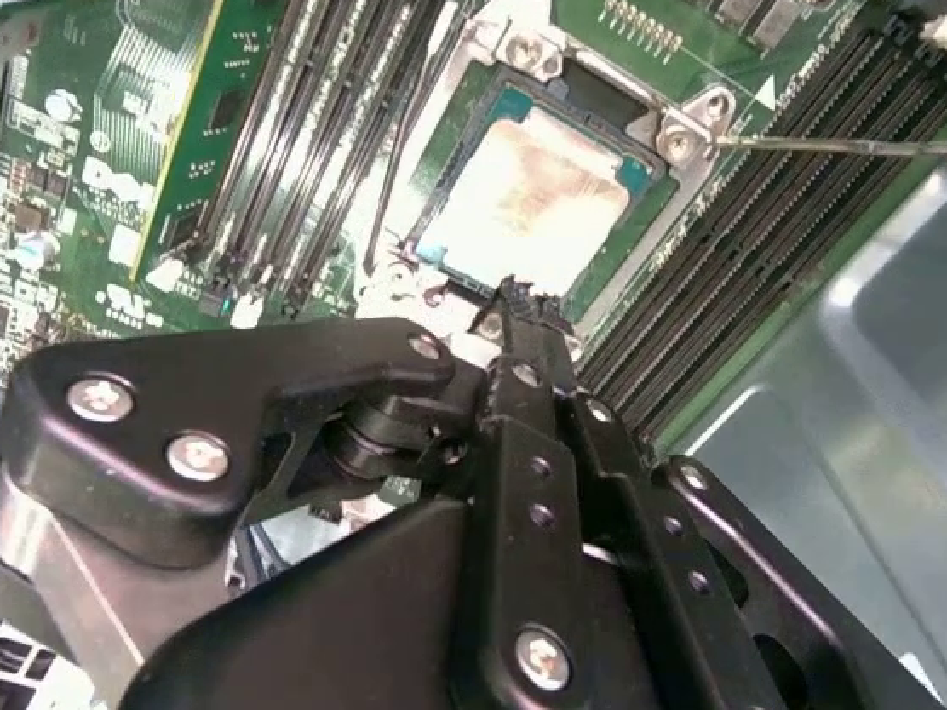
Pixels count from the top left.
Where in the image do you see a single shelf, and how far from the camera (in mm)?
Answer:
This image doesn't seem to have a single shelf in it.
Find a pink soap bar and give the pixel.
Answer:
This image doesn't seem to have a pink soap bar in it.
